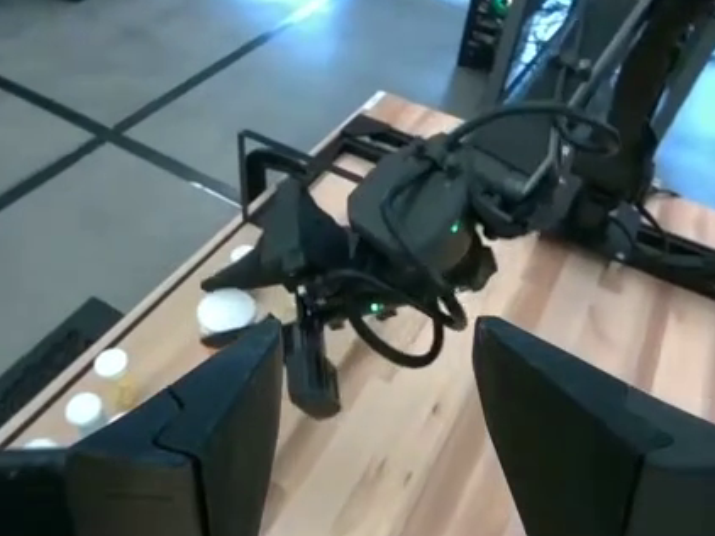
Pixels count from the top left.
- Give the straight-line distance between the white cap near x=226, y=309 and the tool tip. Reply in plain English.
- Measured at the fingertips, my distance to the white cap near x=226, y=309 is 33.9 centimetres.
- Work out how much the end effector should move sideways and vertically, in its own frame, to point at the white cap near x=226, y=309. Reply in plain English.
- The alignment correction needed for the white cap near x=226, y=309 in gripper coordinates is 9.1 centimetres to the left and 13.9 centimetres down.
